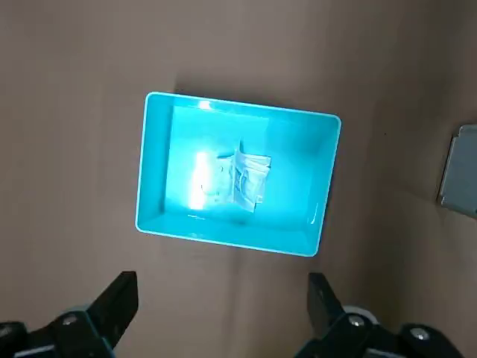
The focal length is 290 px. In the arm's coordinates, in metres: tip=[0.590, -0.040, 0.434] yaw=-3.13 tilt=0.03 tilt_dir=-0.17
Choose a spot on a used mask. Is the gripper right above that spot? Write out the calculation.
Used mask: pixel (247, 179)
Where the gripper would land: (246, 182)
Gap right in the picture ≈ 0.003 m
Gap up in the picture ≈ 0.006 m
Picture right, in the arm's axes = (cos(yaw), sin(yaw)) = (cos(-3.13), sin(-3.13)) = (-1.000, -0.012)
Picture up, in the arm's axes = (-sin(yaw), cos(yaw)) = (0.012, -1.000)
Move = gap right × picture right + gap up × picture up = 0.003 × (-1.000, -0.012) + 0.006 × (0.012, -1.000) = (-0.003, -0.006) m
New position = tip + move = (0.590, -0.040) + (-0.003, -0.006) = (0.587, -0.046) m
Length of the move = √((-0.003)² + (-0.006)²) = 0.007 m
Lined up (within 0.02 m)? 0.007 < 0.02, so yes
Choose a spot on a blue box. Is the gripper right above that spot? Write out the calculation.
Blue box: pixel (237, 223)
Where the gripper would land: (246, 182)
Gap right in the picture ≈ -0.019 m
Gap up in the picture ≈ -0.086 m
Picture right, in the arm's axes = (cos(yaw), sin(yaw)) = (cos(-3.13), sin(-3.13)) = (-1.000, -0.012)
Picture up, in the arm's axes = (-sin(yaw), cos(yaw)) = (0.012, -1.000)
Move = gap right × picture right + gap up × picture up = -0.019 × (-1.000, -0.012) + (-0.086) × (0.012, -1.000) = (0.018, 0.086) m
New position = tip + move = (0.590, -0.040) + (0.018, 0.086) = (0.608, 0.046) m
Length of the move = √(0.018² + 0.086²) = 0.088 m
Lined up (within 0.02 m)? 0.088 ≥ 0.02, so no
